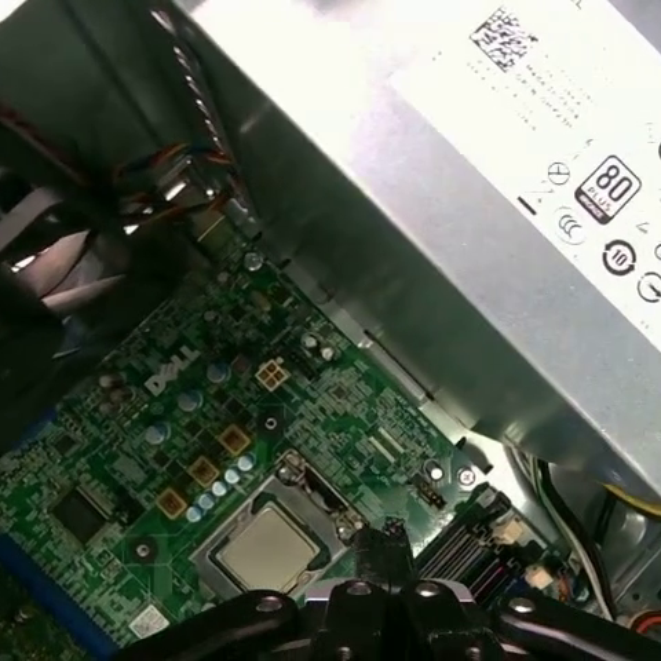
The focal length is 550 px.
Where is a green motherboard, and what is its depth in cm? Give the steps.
Position in the image: (216, 467)
Edge pixels: (88, 614), (356, 349)
Apparent size = √((356 − 88)² + (614 − 349)²) = 377 px
Physical size ≈ 15.9 cm
Depth = focal length × physical size ÷ apparent size = 550 × 15.9 ÷ 377 = 23.2 cm
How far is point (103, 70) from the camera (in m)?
0.13
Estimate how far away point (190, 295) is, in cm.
23.7
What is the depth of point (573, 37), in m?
0.10
